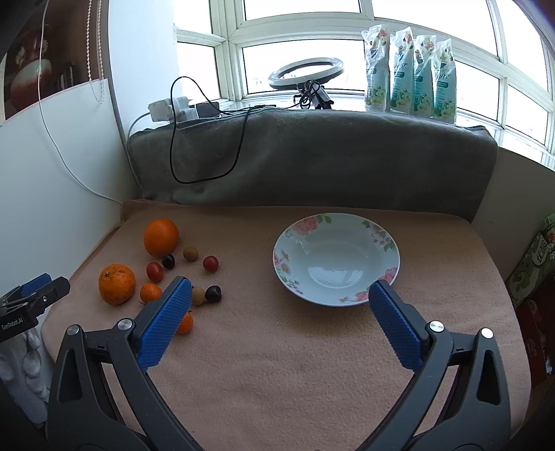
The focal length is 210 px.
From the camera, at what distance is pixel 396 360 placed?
17.0cm

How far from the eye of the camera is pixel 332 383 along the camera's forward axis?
0.17m

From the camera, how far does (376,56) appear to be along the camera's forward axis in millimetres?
355

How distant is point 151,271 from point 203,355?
17.3 centimetres

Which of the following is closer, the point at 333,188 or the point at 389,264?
the point at 389,264

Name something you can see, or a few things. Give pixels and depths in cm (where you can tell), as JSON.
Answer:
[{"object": "mandarin", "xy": [186, 323]}, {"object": "empty floral plate", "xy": [335, 258], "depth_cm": 31.1}, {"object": "black cable", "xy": [208, 179]}, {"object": "ring light", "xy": [305, 73]}, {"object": "grey folded blanket", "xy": [312, 156], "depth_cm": 34.2}]

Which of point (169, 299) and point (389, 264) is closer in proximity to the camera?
point (169, 299)

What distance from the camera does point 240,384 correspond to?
0.17 m

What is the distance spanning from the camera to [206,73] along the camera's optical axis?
834mm

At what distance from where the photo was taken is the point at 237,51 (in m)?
0.86

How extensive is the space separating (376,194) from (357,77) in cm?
87.1

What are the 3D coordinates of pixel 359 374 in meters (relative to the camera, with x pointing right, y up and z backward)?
(0.085, -0.162, -0.168)

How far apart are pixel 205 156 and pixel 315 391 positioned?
1.351ft

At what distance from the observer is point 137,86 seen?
0.42 m

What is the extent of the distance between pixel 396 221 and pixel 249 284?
0.931 feet

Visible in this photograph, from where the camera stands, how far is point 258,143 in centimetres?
35.4

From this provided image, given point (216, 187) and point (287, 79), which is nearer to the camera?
point (216, 187)

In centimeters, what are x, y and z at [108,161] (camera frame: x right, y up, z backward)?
(-43.1, 14.7, -39.7)
